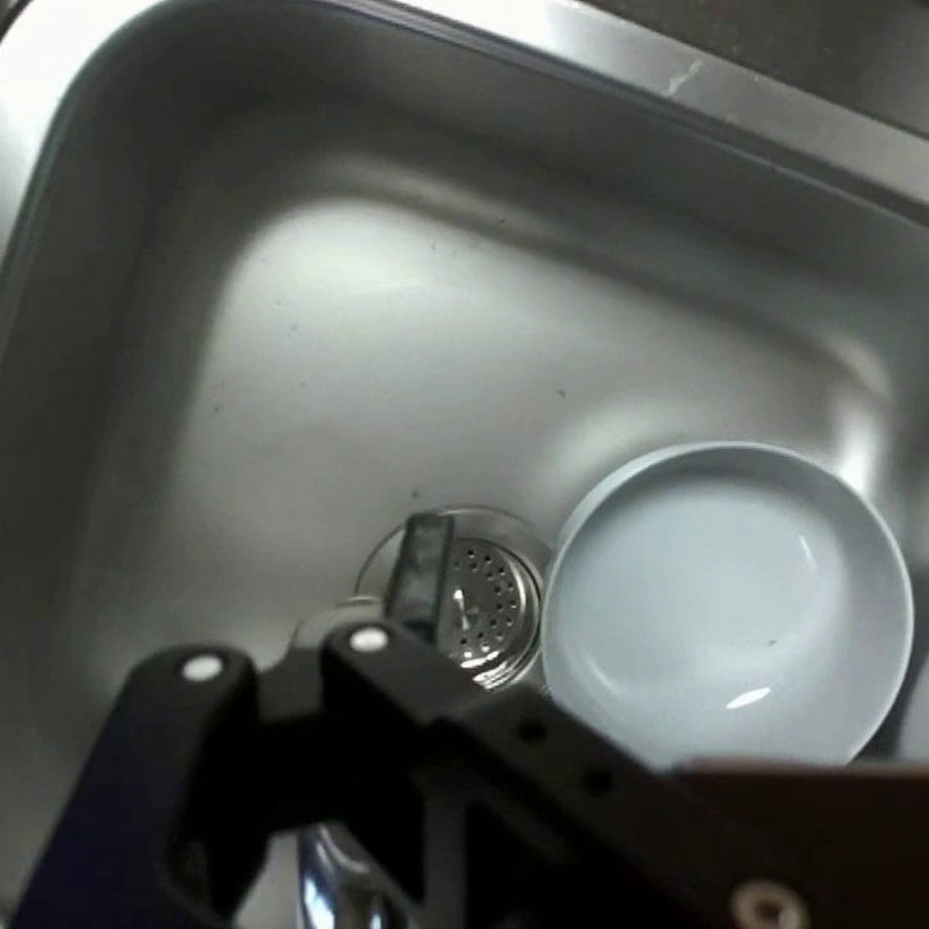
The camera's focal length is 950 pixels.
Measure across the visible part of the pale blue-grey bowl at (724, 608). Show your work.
Actual size ≈ 17.6 cm
Edge pixels: (546, 605), (912, 605)
Size in pixels = 912 - 546 = 366 px
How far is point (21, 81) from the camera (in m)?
0.298
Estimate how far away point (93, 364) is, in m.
0.401
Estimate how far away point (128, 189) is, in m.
0.375
